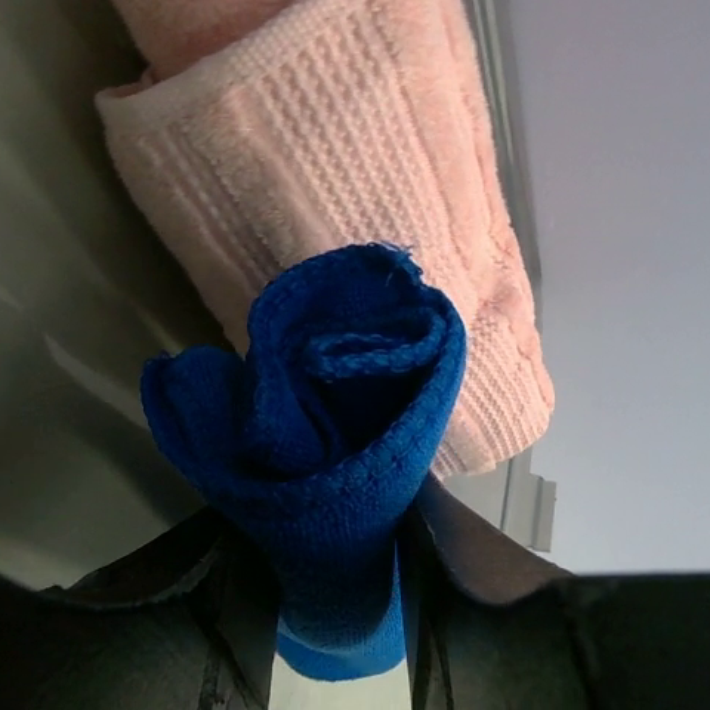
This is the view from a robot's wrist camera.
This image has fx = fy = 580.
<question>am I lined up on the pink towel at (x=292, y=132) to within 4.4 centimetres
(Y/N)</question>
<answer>N</answer>
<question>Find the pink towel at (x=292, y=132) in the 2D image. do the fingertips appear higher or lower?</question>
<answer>In the 2D image, the fingertips appear lower than the pink towel at (x=292, y=132).</answer>
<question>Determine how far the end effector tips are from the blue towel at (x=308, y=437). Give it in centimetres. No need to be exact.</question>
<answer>6 centimetres away.</answer>
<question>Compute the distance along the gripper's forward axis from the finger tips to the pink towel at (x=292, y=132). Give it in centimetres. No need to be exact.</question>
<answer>Something like 3 centimetres.</answer>
